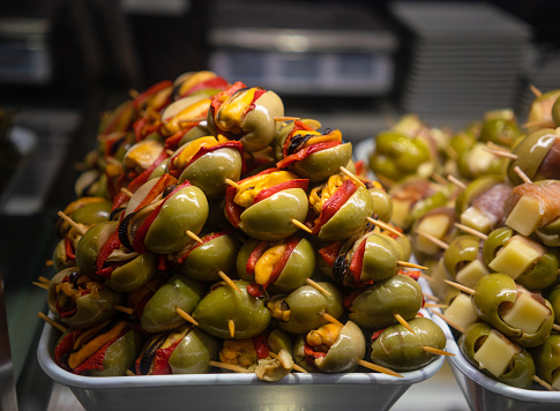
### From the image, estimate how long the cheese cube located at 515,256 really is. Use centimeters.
2.5 cm.

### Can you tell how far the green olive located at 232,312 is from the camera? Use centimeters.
38.1 cm.

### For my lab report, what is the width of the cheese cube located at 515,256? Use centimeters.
1.6 cm.

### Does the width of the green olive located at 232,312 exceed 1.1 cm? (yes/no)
Yes.

